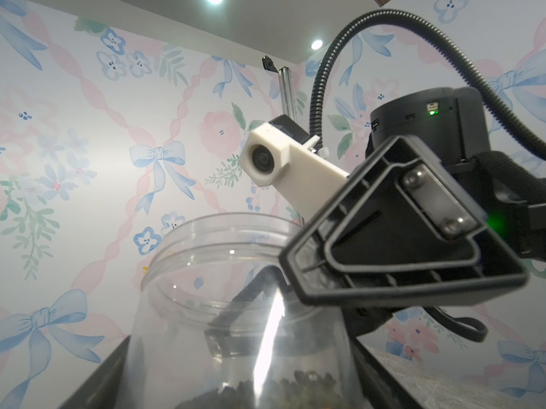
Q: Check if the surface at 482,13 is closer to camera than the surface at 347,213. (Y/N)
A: N
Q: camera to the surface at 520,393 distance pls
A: 0.615 m
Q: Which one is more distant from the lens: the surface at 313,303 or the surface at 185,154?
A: the surface at 185,154
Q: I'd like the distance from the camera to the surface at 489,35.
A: 0.569 m
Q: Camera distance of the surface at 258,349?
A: 0.064 m
